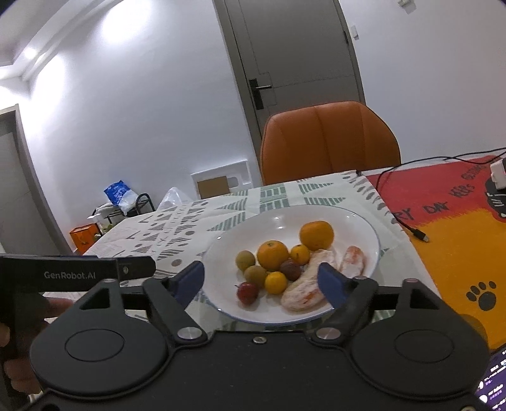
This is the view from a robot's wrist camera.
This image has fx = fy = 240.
Which of the white plate and the red fruit at pixel (246,291) is the camera farther from?
Answer: That's the white plate.
gripper aperture needed for the red fruit at pixel (246,291)?
Answer: Maybe 0.9 in.
I need the actual distance from the white plate at pixel (281,224) to the red fruit at pixel (246,291), not the on-screen one.
Answer: About 5.1 in.
